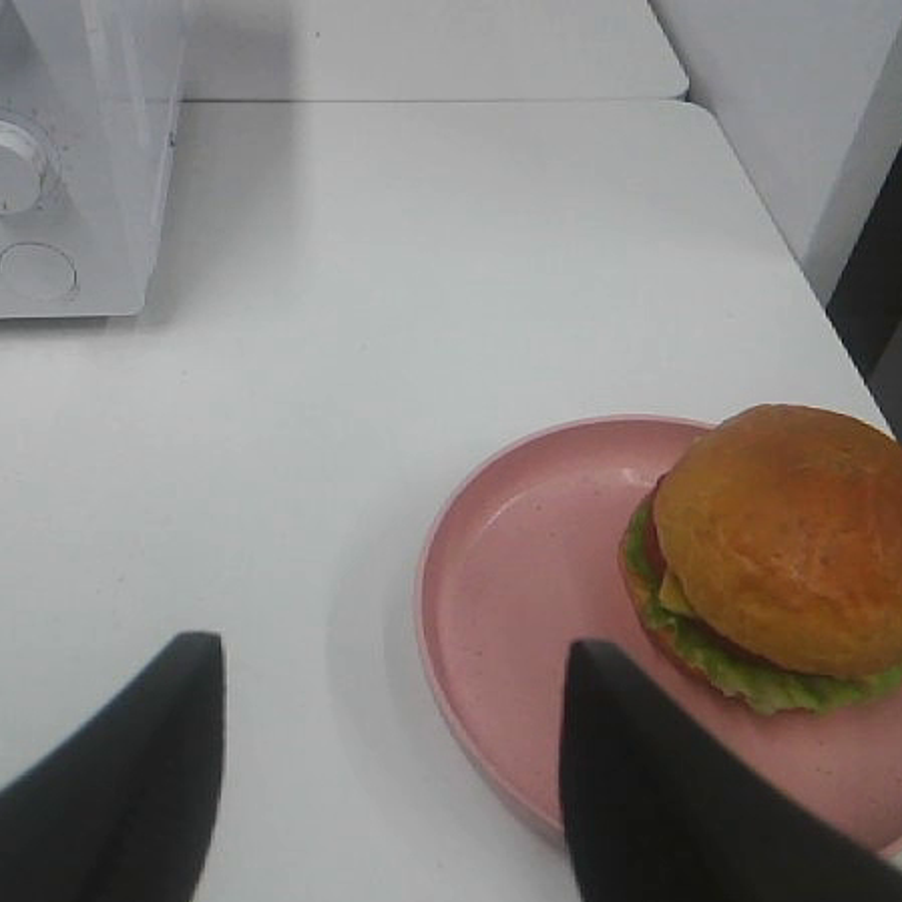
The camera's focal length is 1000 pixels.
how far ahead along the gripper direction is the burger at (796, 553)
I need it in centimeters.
19.4 centimeters.
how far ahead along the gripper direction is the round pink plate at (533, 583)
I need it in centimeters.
26.2 centimeters.
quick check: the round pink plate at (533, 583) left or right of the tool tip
Easy: right.
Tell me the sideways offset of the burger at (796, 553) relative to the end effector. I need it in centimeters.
13.3 centimeters to the right to line up with the burger at (796, 553).
